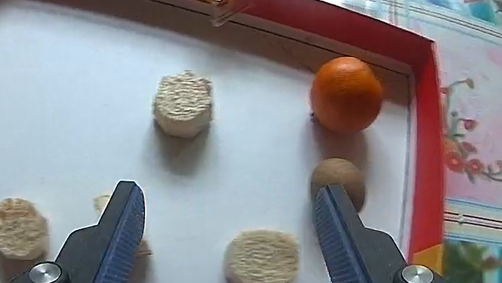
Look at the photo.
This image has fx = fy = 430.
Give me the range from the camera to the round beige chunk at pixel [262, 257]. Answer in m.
0.148 m

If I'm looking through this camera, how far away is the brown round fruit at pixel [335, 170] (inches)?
6.6 in

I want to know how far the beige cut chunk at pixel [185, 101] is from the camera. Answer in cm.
17.9 cm

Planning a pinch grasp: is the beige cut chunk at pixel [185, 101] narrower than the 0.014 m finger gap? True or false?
false

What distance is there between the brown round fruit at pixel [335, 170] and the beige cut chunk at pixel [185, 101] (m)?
0.068 m

